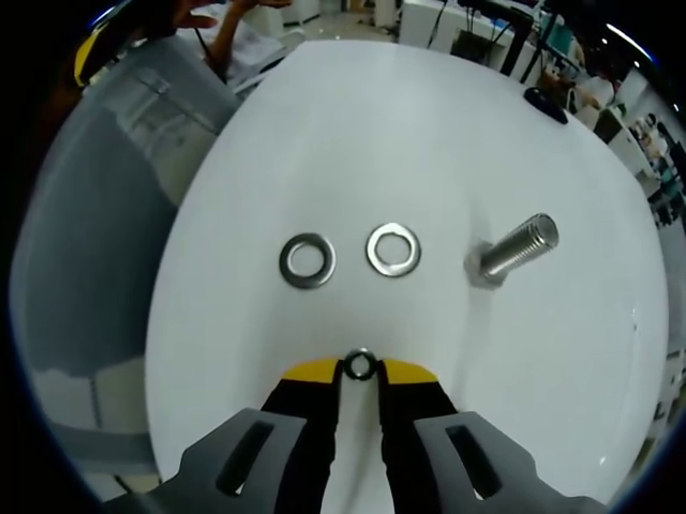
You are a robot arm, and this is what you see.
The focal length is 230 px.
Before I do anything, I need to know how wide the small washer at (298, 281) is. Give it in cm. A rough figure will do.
4 cm
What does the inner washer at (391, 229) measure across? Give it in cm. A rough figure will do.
3 cm
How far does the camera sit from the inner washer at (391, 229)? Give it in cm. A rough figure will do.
15 cm
